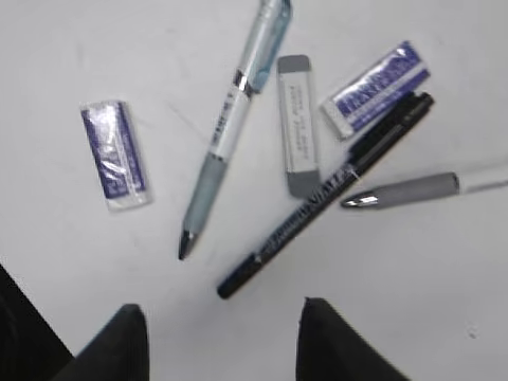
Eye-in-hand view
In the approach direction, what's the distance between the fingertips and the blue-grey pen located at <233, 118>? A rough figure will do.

15 cm

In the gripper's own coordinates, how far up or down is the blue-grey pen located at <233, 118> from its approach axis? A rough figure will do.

2 cm up

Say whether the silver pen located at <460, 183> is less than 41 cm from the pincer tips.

yes

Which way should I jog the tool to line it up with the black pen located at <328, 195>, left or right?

right

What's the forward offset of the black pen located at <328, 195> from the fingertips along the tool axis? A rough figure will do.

13 cm

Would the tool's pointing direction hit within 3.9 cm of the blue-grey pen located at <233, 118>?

yes

